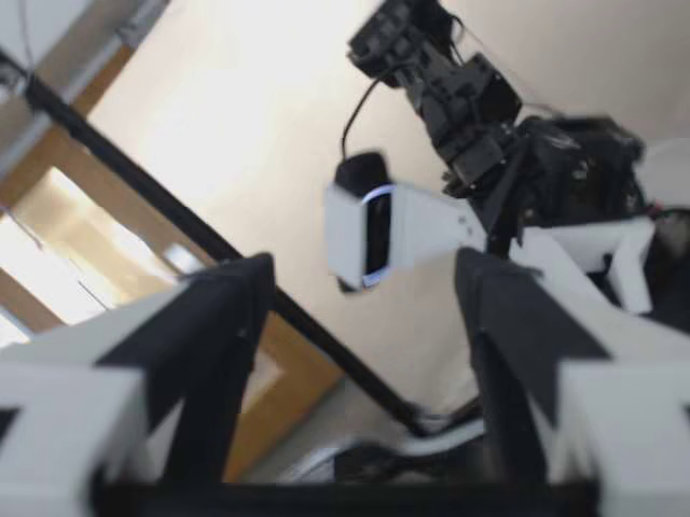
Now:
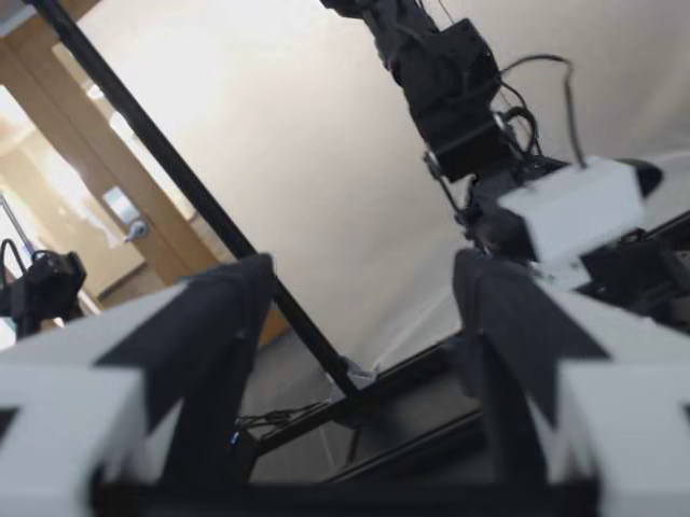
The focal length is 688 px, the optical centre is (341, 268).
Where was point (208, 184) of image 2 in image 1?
[242, 249]
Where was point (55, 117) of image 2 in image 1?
[111, 185]
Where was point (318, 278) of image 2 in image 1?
[370, 324]
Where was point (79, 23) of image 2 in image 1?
[91, 116]
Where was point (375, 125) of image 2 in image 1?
[401, 159]
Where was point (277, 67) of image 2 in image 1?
[291, 119]
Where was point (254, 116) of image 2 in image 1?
[277, 173]
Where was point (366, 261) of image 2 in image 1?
[417, 299]
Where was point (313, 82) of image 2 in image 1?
[329, 127]
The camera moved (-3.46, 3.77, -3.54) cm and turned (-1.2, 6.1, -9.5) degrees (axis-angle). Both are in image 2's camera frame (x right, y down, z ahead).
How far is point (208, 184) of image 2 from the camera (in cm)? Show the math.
In image 1: (242, 249)
Lens distortion: small
Corrected for the turn = (242, 249) rotated by (1.2, -6.1, 9.5) degrees = (172, 211)
Disparity in x = 172 - 208 = -36 px
Pixels from centre = 172 - 341 = -169 px
Depth = (focal length * move right - pixels from centre * move ahead) / disparity = (688 * (-3.46) - (-169) * (-3.54)) / (-36) = (-2380.48 - 598.26) / (-36) = -2978.74 / (-36) = 82.7 cm
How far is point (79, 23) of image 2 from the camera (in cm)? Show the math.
In image 1: (91, 116)
Lens distortion: small
Corrected for the turn = (91, 116) rotated by (1.2, -6.1, 9.5) degrees = (35, 46)
Disparity in x = 35 - 79 = -44 px
Pixels from centre = 35 - 341 = -306 px
Depth = (focal length * move right - pixels from centre * move ahead) / disparity = (688 * (-3.46) - (-306) * (-3.54)) / (-44) = (-2380.48 - 1083.24) / (-44) = -3463.72 / (-44) = 78.7 cm
